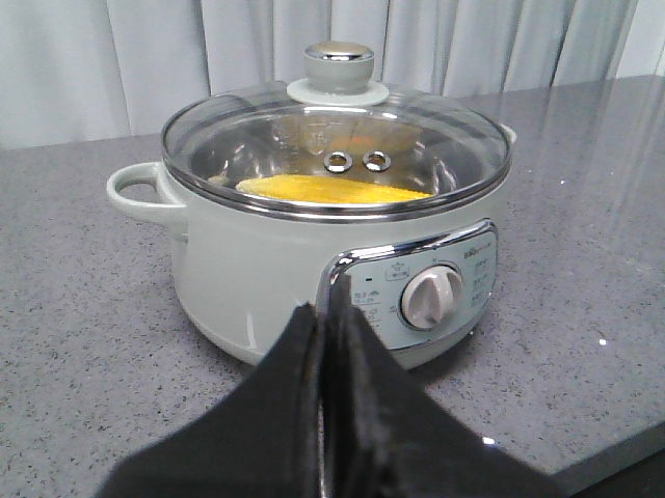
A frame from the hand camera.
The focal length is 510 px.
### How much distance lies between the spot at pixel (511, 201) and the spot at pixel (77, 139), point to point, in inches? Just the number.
23.2

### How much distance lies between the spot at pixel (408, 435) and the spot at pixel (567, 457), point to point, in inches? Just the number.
11.3

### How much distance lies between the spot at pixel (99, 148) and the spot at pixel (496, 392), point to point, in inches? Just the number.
23.8

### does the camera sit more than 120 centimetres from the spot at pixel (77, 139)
no

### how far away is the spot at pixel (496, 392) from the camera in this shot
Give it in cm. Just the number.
34.2

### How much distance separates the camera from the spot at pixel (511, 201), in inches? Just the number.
23.3

